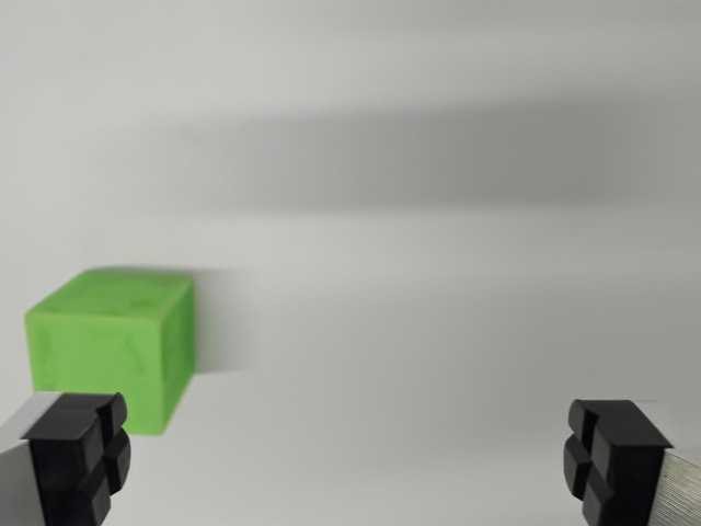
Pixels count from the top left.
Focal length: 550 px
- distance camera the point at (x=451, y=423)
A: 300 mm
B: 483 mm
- A
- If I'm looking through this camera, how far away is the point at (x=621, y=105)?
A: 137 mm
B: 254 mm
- B
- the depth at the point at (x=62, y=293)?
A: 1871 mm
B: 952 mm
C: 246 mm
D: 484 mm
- C
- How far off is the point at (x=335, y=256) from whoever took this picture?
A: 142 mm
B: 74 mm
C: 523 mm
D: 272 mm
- D
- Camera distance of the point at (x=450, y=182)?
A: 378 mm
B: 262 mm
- B
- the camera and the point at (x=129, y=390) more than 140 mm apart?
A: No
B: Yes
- B
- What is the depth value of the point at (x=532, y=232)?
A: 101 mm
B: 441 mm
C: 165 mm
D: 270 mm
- D
